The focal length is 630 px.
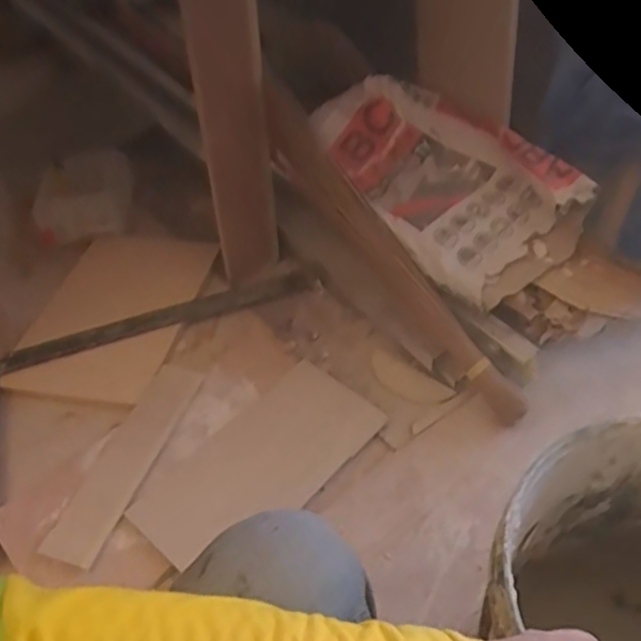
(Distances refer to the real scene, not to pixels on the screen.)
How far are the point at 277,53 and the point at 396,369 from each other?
57.2cm

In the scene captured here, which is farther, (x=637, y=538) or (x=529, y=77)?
(x=529, y=77)

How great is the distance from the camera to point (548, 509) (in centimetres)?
61.2

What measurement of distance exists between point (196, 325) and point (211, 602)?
880mm

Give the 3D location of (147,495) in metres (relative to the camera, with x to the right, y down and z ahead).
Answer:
(-0.248, 0.251, 0.896)

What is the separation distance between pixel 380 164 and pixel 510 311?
389 millimetres

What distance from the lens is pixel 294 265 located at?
1.270 metres

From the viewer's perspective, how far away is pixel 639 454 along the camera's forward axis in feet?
1.910

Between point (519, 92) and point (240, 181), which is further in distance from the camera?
point (240, 181)

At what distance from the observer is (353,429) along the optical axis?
96.2 centimetres

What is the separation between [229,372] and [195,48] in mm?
502

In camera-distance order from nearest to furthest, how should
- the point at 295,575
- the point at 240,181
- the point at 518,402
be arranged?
the point at 295,575 → the point at 518,402 → the point at 240,181

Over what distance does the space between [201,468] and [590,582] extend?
21.01 inches

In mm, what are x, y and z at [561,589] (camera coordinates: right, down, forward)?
(279, 311, 724)

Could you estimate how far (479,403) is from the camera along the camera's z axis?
976 millimetres

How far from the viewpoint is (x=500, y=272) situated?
3.125 feet

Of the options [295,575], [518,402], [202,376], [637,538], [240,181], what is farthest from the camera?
[240,181]

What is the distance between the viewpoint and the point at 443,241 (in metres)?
0.981

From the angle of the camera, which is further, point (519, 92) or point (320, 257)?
point (320, 257)

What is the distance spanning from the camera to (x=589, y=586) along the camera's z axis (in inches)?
28.01

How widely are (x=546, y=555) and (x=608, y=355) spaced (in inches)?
17.30

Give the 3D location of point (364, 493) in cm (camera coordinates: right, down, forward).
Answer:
(6.2, 24.7, 89.2)

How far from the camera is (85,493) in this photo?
35.20 inches
